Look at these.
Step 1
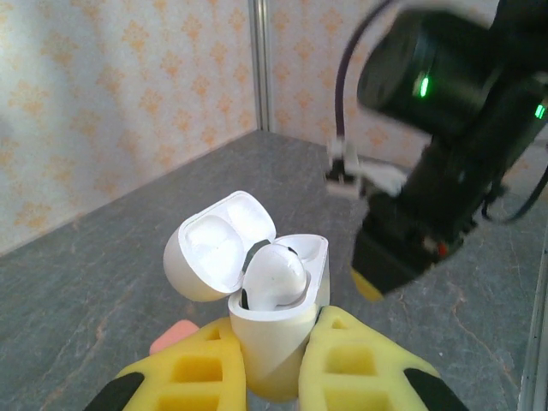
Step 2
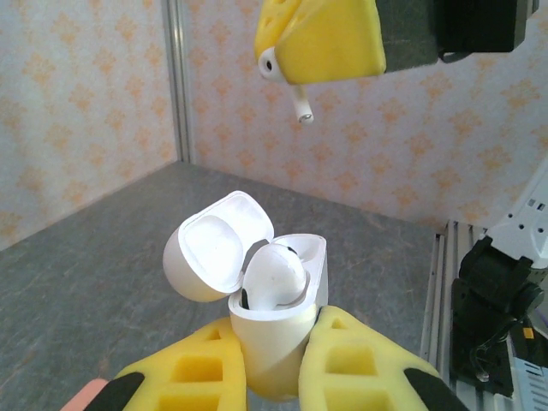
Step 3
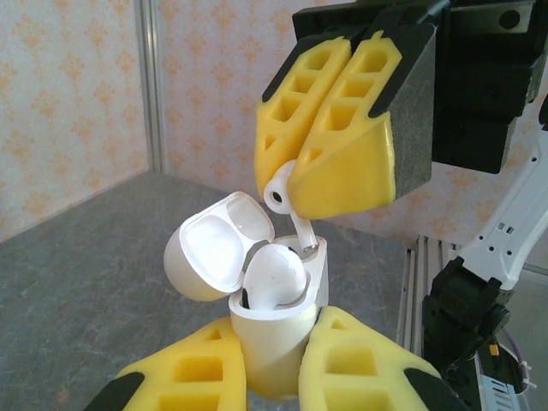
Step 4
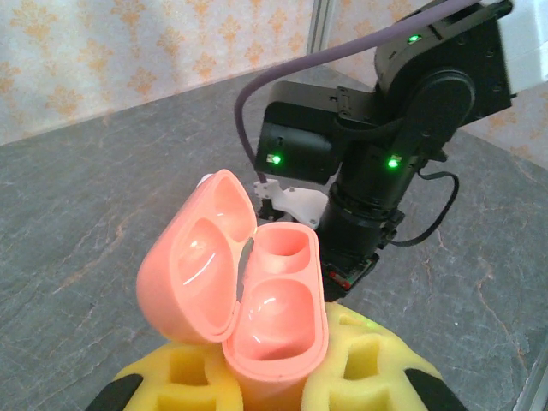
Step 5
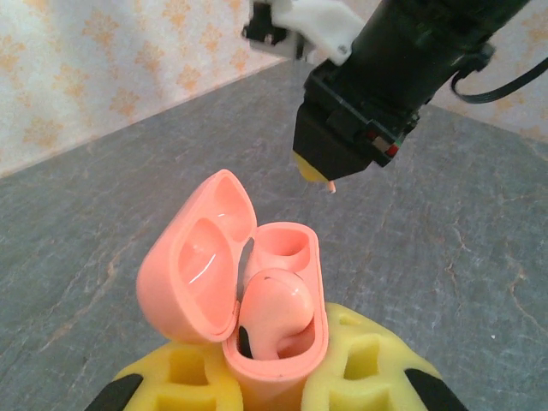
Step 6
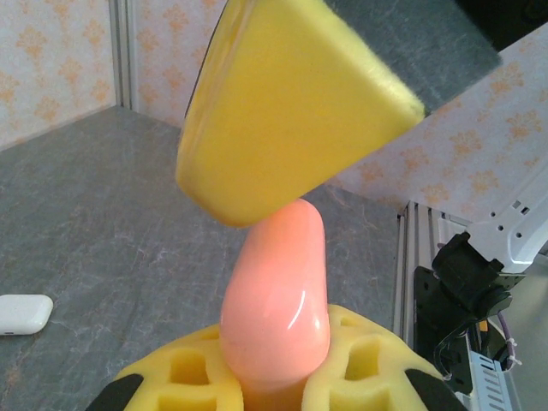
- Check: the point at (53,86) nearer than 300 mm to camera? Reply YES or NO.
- NO
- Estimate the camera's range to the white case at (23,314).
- 353 mm
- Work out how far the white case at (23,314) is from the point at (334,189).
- 558 mm
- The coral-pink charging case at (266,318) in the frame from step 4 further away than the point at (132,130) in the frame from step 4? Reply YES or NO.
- NO
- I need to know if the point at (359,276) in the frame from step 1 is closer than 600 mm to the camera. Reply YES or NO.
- YES
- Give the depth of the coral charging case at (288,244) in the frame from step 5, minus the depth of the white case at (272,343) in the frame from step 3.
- 31 mm
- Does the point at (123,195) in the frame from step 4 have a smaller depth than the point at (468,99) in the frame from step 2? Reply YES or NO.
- YES
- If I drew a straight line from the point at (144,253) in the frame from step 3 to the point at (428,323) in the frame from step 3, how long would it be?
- 498 mm
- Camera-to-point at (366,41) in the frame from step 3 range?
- 119 mm
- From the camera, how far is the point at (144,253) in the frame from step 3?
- 627 mm
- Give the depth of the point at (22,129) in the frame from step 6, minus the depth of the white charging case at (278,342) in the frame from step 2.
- 554 mm
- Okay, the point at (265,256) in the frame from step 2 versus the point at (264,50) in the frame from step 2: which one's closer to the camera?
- the point at (265,256) in the frame from step 2
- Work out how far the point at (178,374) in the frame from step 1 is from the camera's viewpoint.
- 67 mm
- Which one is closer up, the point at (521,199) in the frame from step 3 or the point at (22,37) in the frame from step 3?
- the point at (521,199) in the frame from step 3
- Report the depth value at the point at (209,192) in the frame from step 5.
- 86 mm
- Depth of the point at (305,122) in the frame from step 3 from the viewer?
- 116 mm
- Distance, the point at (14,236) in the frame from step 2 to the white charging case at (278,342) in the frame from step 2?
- 734 mm
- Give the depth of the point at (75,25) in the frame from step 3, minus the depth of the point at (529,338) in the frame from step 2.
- 176 mm
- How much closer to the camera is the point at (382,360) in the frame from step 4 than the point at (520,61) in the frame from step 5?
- 524 mm
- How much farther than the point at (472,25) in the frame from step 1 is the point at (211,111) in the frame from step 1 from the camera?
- 663 mm
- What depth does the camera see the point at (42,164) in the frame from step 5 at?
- 529 mm
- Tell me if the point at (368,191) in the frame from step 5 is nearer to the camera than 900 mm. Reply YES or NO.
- YES
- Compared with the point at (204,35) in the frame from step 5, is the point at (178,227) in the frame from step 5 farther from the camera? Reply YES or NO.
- NO
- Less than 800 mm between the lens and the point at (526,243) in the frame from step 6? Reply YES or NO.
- YES
